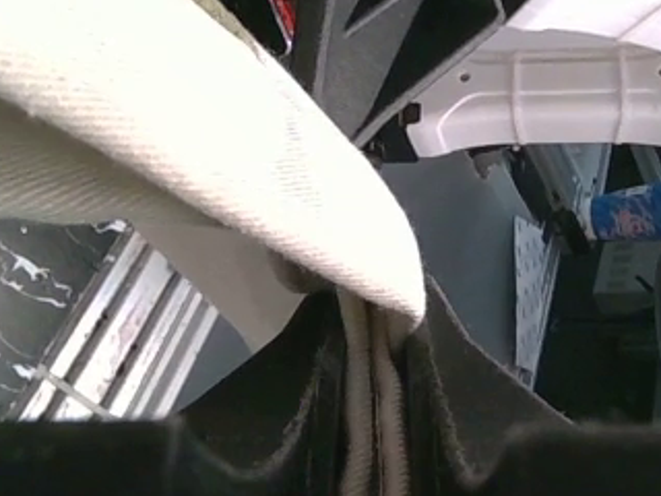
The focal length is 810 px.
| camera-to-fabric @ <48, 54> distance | 8.2 cm |
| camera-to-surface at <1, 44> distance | 8.0 cm |
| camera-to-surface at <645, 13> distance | 35.7 cm |
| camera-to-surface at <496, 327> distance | 92.7 cm |
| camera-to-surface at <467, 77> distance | 49.8 cm |
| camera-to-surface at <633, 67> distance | 46.7 cm |
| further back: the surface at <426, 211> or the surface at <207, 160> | the surface at <426, 211> |
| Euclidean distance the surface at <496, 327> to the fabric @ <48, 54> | 87.9 cm |
